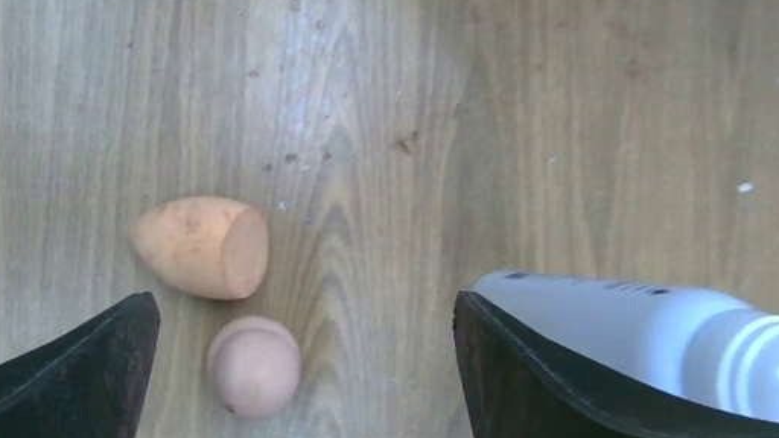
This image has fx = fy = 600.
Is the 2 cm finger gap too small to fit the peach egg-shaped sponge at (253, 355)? Yes.
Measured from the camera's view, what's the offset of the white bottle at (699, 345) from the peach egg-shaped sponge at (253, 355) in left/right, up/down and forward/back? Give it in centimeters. Right 12.2 cm, up 1.6 cm, back 6.4 cm.
